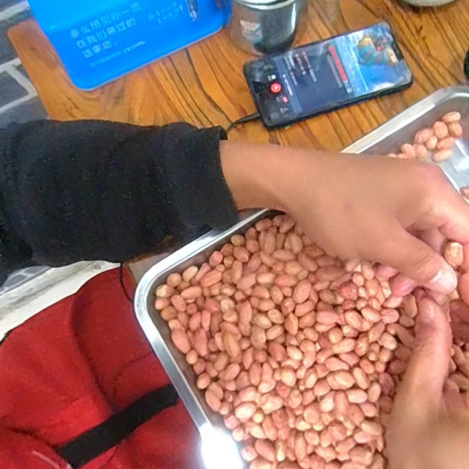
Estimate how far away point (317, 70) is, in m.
0.354
